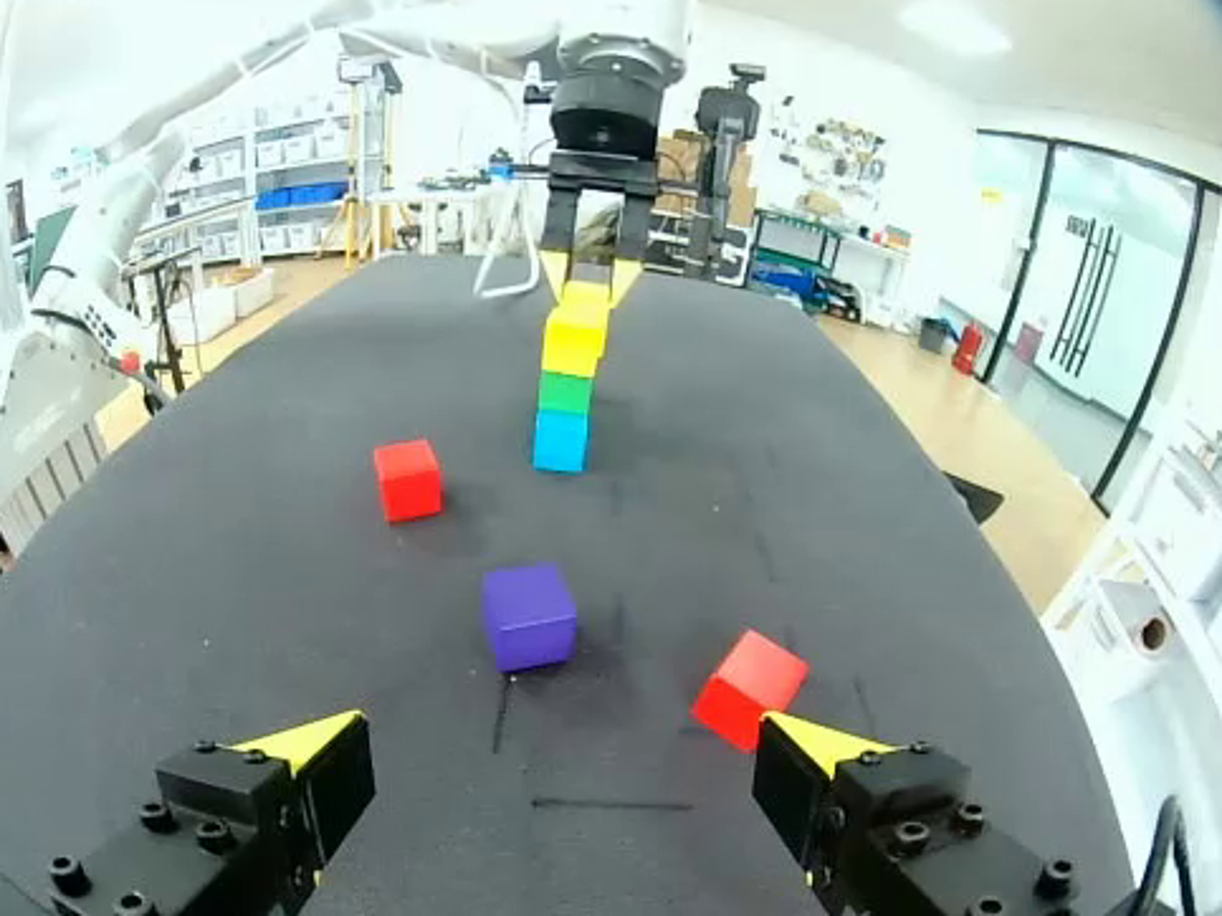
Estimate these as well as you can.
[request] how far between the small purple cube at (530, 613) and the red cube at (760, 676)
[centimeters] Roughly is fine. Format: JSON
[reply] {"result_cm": 9}
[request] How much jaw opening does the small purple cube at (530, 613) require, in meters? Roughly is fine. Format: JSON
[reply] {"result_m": 0.03}
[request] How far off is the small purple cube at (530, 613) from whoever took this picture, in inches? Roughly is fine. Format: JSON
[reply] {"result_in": 8}
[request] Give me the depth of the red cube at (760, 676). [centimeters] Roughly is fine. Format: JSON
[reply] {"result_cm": 18}
